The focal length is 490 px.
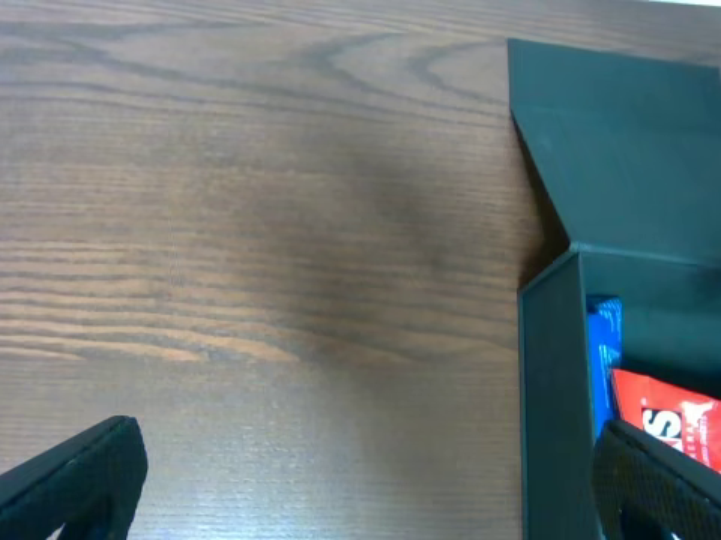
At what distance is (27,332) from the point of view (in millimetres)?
311

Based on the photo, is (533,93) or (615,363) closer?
(615,363)

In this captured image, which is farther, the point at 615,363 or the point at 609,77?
the point at 609,77

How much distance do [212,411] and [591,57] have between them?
430 millimetres

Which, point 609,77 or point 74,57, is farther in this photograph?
point 609,77

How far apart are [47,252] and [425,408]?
0.275m

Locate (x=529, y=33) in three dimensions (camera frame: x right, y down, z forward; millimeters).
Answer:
(153, -215, 439)

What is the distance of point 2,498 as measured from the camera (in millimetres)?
62

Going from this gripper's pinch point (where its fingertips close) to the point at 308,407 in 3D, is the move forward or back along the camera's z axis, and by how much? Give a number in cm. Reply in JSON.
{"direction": "forward", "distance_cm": 21.4}

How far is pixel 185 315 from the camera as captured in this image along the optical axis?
1.061ft

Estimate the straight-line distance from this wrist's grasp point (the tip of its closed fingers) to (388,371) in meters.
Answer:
0.229

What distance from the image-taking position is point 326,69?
40.5 centimetres

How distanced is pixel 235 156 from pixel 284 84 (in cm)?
7.8

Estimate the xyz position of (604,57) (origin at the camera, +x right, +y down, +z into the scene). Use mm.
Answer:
(221, -192, 436)

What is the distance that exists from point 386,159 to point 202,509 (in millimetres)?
270

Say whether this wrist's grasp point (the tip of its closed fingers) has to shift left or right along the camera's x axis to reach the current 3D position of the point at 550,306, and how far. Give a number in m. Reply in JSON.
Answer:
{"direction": "right", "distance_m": 0.114}

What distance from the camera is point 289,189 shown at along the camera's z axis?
36.2 centimetres

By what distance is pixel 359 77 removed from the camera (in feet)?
1.329

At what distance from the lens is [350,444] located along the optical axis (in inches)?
11.96

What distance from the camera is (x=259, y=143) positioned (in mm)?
375

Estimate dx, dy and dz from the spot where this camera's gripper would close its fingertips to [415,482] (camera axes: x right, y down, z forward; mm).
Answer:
(34, 97, 204)

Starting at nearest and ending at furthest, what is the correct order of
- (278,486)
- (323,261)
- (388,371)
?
(278,486), (388,371), (323,261)

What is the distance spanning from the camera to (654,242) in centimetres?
27.6

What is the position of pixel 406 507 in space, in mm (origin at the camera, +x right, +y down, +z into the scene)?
(28, 144, 294)

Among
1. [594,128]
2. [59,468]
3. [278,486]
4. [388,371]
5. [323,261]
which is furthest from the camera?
[594,128]

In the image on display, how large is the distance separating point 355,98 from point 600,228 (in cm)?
21.8

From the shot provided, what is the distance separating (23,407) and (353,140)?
286mm
